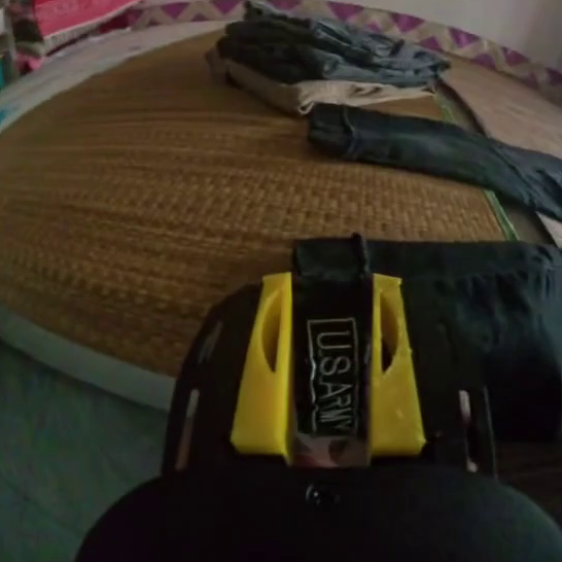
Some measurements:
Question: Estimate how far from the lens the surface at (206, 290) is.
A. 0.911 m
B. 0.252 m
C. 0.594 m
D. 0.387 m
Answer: B. 0.252 m

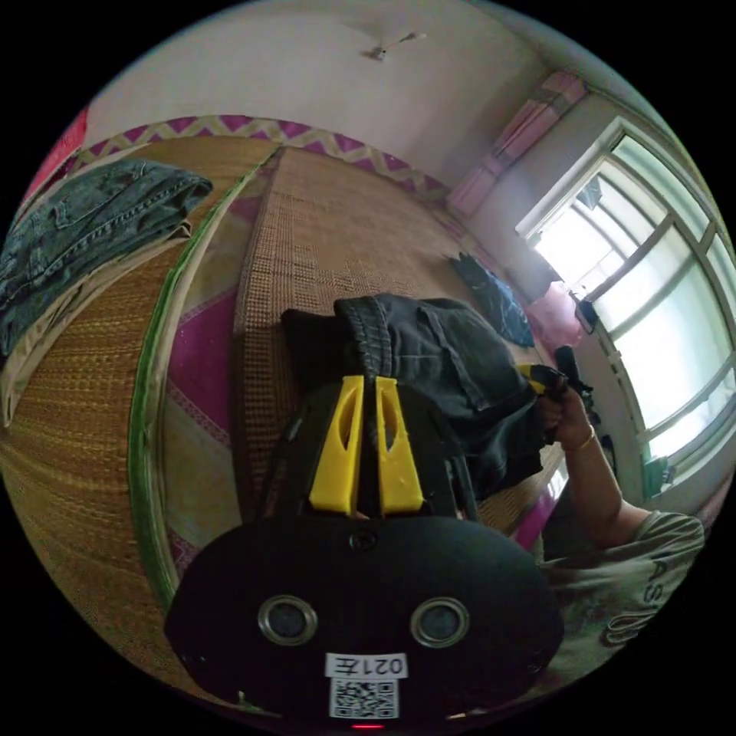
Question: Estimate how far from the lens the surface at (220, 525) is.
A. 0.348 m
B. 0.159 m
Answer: B. 0.159 m

